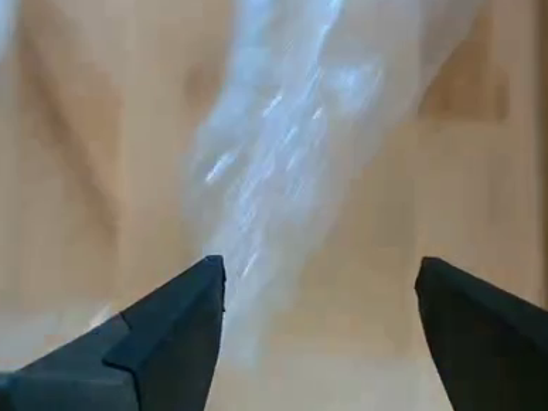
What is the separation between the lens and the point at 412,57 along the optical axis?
0.694 feet

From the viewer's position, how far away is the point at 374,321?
0.220m

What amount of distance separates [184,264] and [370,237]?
0.288ft

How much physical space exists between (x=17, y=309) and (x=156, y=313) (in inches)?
6.70

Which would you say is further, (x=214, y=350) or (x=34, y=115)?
(x=34, y=115)

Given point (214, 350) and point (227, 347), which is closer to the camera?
point (214, 350)

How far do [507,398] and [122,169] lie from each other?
0.180 metres

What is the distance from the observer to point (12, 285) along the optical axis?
21.0 cm

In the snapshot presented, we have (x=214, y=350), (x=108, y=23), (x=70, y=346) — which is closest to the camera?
(x=70, y=346)

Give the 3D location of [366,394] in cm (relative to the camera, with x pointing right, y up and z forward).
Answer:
(4.5, -9.3, 22.3)

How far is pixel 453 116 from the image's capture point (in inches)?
8.45

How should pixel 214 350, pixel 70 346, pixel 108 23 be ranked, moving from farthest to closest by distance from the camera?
1. pixel 108 23
2. pixel 214 350
3. pixel 70 346

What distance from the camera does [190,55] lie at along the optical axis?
0.678ft

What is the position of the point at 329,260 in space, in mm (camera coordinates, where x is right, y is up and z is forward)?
(26, -26, 217)

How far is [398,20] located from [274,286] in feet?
0.449

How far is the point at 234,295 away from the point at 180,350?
14.3 centimetres

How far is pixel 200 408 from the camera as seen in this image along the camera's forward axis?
0.088 meters

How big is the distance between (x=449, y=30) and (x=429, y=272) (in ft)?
0.512

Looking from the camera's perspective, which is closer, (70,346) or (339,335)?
(70,346)

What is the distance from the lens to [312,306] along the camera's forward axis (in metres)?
0.218

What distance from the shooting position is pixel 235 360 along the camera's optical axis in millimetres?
218

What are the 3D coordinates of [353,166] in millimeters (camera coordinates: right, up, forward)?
(37, 18, 214)

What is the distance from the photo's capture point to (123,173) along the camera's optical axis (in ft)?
0.686
